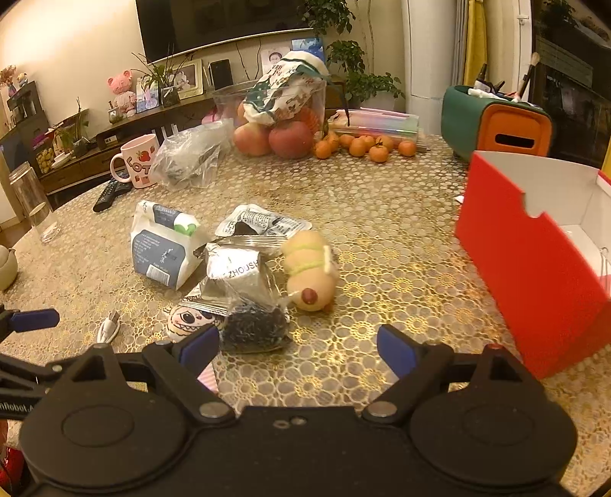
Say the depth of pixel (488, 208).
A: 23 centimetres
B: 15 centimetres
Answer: A
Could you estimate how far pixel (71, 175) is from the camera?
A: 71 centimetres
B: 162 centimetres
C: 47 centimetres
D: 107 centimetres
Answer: B
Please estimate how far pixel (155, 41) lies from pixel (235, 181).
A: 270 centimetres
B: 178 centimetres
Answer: B
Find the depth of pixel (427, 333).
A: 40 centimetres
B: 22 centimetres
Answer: B
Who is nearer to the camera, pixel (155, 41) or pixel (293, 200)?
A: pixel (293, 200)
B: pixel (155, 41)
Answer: A
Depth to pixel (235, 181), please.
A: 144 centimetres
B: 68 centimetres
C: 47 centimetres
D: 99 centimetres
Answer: C
